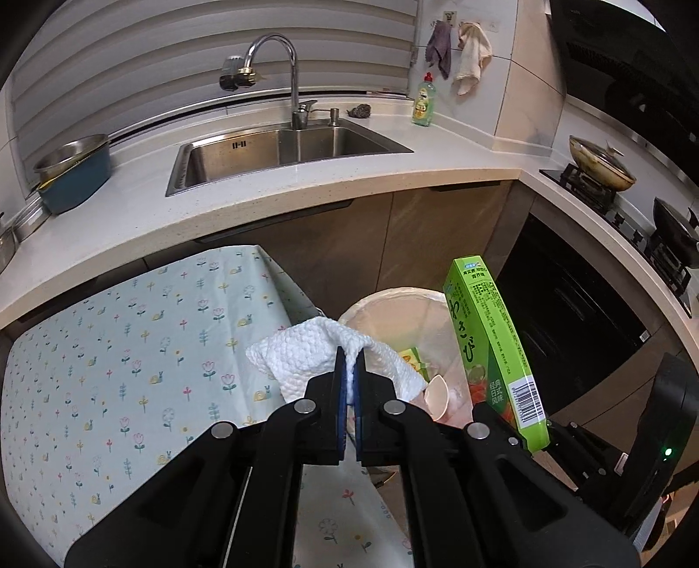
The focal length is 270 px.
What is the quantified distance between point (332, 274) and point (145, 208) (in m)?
0.43

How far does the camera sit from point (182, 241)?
369mm

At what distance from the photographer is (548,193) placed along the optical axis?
61.6 cm

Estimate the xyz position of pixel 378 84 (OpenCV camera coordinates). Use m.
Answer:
(0.120, -0.836, 0.902)

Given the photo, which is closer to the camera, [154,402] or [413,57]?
[154,402]

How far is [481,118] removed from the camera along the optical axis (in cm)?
73.9

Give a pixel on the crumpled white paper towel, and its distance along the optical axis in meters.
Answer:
[306, 358], 0.137 meters

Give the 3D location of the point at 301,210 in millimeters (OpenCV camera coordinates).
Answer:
(-86, -127, 453)

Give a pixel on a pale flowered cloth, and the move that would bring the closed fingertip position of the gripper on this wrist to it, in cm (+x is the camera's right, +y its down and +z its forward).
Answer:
(131, 350), offset (-28.7, 5.3, 12.8)

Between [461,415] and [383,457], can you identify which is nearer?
[383,457]

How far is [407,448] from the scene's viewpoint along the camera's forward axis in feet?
0.20

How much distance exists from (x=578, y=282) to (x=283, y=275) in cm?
85.3

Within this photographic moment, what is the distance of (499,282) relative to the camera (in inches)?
37.10

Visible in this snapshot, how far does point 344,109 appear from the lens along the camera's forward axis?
2.819 feet

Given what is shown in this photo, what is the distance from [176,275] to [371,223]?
401 millimetres

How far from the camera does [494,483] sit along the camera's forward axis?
4.4cm

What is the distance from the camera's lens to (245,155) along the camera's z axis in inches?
29.69

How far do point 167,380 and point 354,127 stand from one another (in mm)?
851

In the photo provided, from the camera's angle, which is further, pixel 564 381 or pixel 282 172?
pixel 564 381
